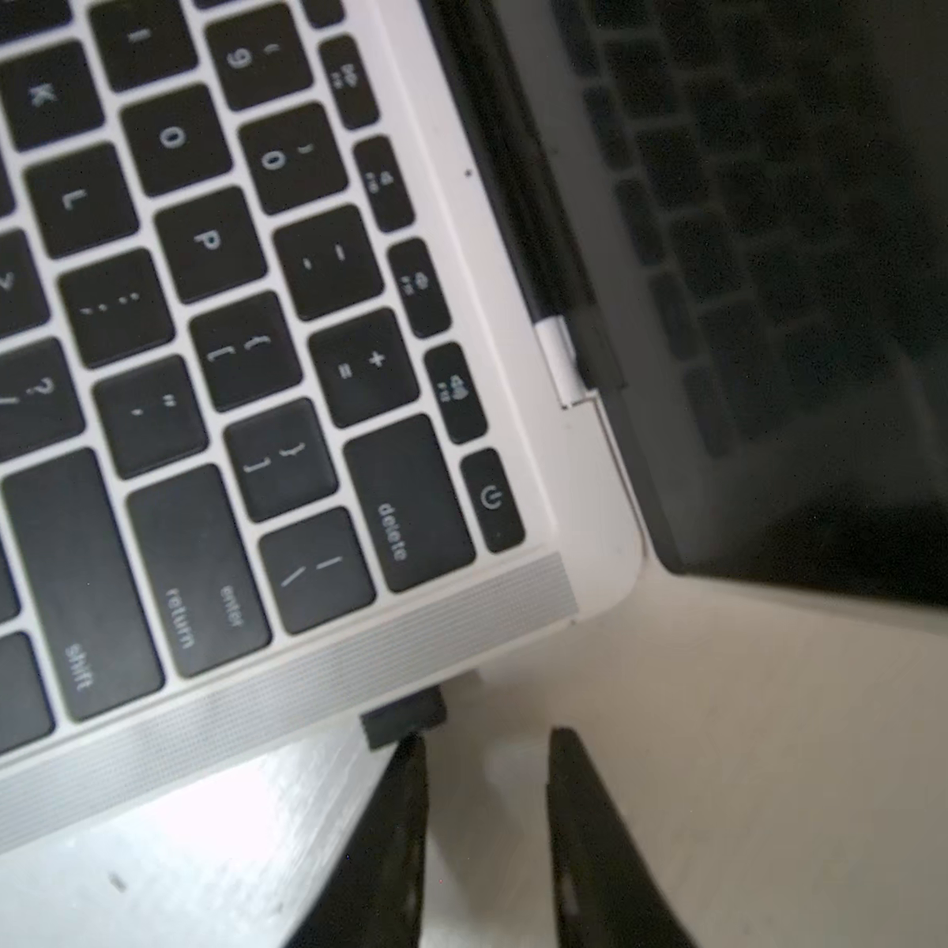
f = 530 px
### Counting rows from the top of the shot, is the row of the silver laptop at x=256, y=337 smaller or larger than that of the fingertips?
Smaller.

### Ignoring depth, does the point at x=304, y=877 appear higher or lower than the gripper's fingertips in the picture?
Lower.

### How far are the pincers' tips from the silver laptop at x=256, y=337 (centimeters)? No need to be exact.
8 cm.

